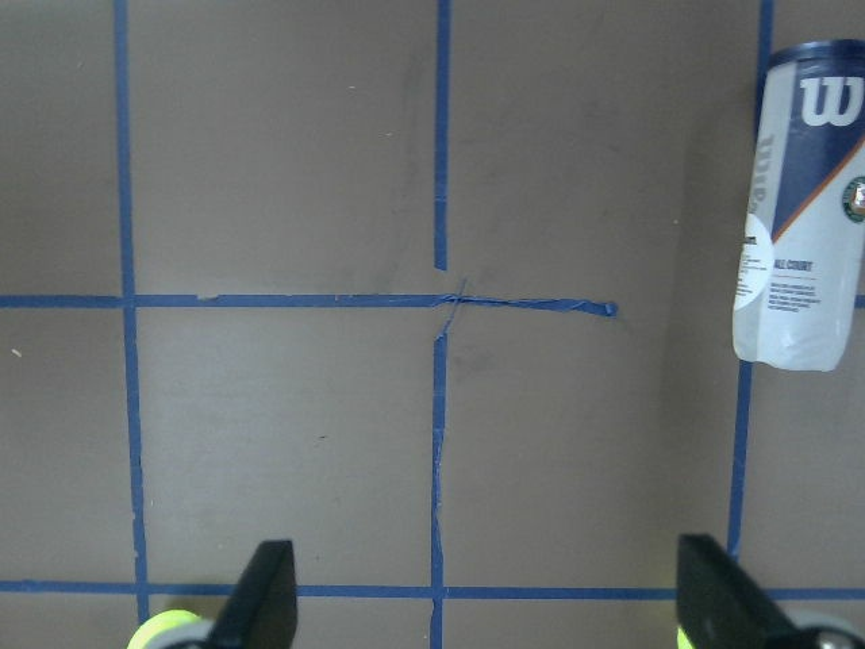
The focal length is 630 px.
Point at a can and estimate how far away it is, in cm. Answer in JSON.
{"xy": [794, 303], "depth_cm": 41.7}
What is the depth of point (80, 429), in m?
0.503
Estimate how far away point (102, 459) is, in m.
0.505
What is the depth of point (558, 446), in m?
0.496
